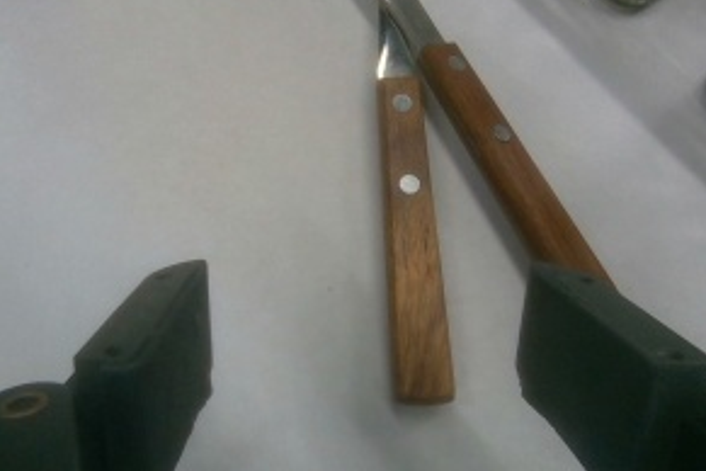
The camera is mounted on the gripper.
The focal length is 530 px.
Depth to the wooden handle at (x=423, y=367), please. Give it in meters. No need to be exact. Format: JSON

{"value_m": 0.14}

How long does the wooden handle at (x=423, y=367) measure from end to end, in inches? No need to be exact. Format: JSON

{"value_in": 4}

